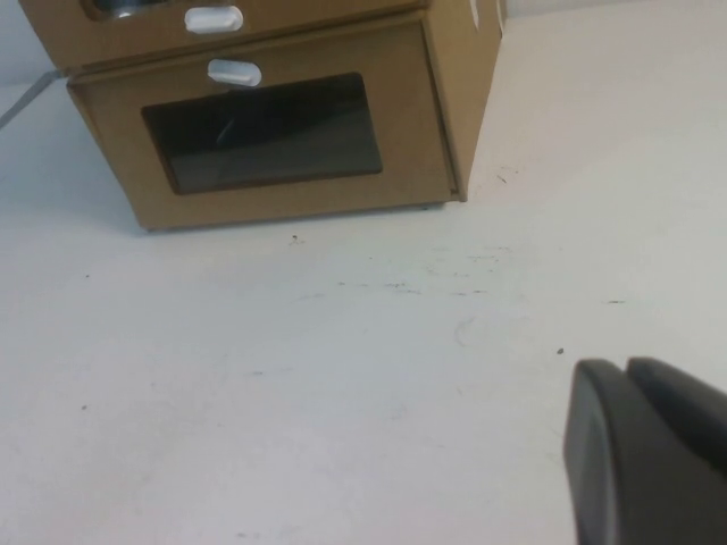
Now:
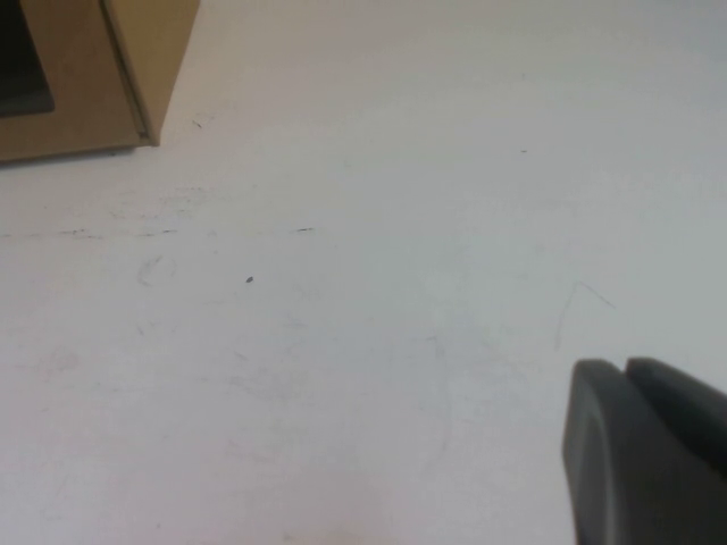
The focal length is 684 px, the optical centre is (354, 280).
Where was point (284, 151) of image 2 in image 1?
[591, 212]
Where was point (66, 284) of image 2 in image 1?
[393, 336]
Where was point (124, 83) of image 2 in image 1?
[443, 148]
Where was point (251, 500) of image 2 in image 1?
out of view
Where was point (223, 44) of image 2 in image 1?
[524, 89]
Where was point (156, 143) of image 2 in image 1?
[464, 198]
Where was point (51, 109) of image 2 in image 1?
[380, 170]
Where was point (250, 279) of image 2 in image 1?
[561, 351]
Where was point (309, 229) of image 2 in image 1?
[620, 303]
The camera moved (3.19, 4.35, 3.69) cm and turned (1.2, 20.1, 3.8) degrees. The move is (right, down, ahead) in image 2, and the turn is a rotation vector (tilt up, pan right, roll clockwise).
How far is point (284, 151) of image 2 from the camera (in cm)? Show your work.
Match in image 1: (591, 212)
Lens distortion: small
Corrected for the turn = (591, 212) rotated by (-1.2, -20.1, -3.8) degrees = (338, 223)
Parallax in y = 223 - 151 = 72 px
Pixels from centre = 223 - 280 = -57 px
Depth = (focal length * move down - pixels from centre * move ahead) / parallax = (684 * 4.35 - (-57) * 3.69) / 72 = (2975.4 - (-210.33)) / 72 = 3185.73 / 72 = 44.2 cm
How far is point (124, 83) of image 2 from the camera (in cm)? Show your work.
Match in image 1: (443, 148)
Lens distortion: small
Corrected for the turn = (443, 148) rotated by (-1.2, -20.1, -3.8) degrees = (192, 163)
Parallax in y = 163 - 83 = 80 px
Pixels from centre = 163 - 280 = -117 px
Depth = (focal length * move down - pixels from centre * move ahead) / parallax = (684 * 4.35 - (-117) * 3.69) / 80 = (2975.4 - (-431.73)) / 80 = 3407.13 / 80 = 42.6 cm
